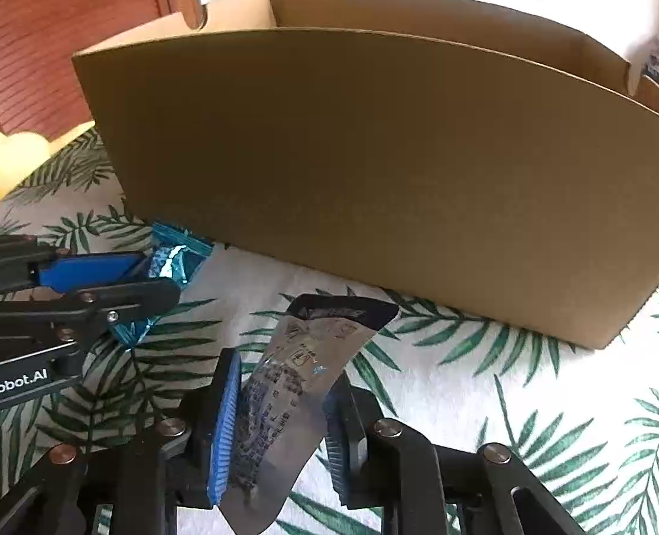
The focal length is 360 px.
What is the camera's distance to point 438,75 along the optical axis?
0.311 ft

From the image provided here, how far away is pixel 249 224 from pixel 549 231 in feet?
0.459

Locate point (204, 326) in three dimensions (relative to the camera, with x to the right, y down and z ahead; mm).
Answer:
(-60, 29, 167)

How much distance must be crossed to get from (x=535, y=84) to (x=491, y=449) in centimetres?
9.8

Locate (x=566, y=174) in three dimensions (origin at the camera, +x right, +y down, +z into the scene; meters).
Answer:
(0.081, -0.030, 0.100)

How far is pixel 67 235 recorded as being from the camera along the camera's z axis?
213 millimetres

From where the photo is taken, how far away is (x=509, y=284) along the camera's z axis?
0.146 metres

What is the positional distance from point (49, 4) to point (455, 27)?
0.905 metres

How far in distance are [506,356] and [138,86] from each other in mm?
211

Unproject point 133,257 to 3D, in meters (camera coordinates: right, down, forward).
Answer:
(-0.096, -0.005, 0.161)

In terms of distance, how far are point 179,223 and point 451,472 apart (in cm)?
19.4

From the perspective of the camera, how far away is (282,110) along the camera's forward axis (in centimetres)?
12.3

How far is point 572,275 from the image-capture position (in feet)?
0.420

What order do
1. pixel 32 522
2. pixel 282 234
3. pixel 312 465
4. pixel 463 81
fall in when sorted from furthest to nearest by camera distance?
1. pixel 282 234
2. pixel 312 465
3. pixel 463 81
4. pixel 32 522

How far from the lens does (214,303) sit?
0.176 metres

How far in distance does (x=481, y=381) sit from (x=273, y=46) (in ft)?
0.514

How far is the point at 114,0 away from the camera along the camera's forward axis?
2.232 feet

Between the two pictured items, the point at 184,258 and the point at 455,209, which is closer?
the point at 455,209

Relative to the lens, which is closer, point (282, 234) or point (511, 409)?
point (511, 409)

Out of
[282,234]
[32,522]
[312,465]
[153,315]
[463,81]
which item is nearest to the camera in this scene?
[32,522]

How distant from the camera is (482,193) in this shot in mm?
120

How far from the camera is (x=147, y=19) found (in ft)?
2.705
